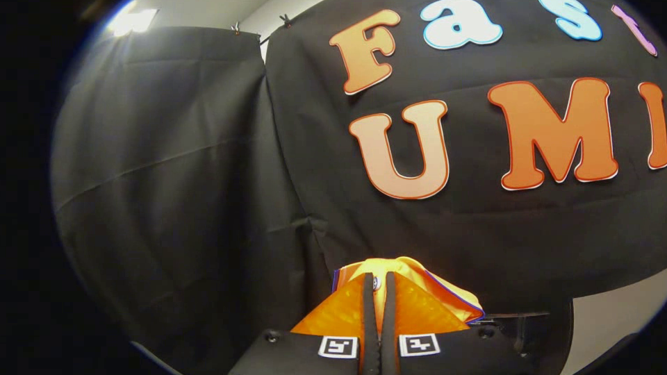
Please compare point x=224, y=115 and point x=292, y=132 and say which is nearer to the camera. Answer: point x=224, y=115
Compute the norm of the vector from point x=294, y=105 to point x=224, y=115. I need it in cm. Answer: about 29.7 centimeters
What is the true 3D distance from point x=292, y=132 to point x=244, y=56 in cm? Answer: about 47.6 centimeters
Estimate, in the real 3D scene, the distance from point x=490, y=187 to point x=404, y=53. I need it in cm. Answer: about 54.0 centimeters
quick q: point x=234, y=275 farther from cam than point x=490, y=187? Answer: yes
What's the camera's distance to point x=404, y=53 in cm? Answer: about 55.0 centimeters
